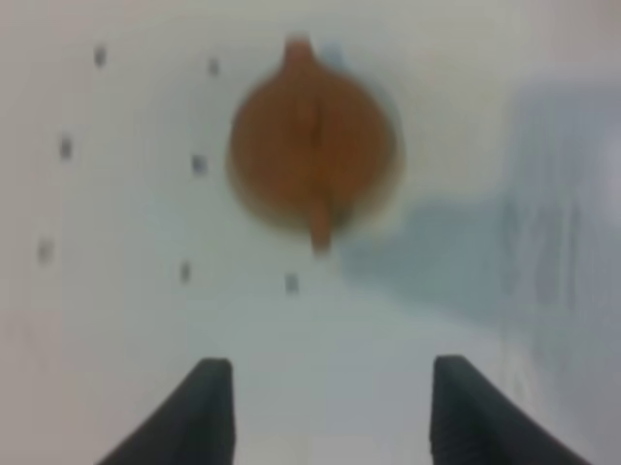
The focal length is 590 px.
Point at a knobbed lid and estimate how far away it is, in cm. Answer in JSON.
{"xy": [311, 139], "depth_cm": 31.0}
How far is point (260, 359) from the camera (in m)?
0.352
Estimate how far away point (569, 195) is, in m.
0.366
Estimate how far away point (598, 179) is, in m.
0.368
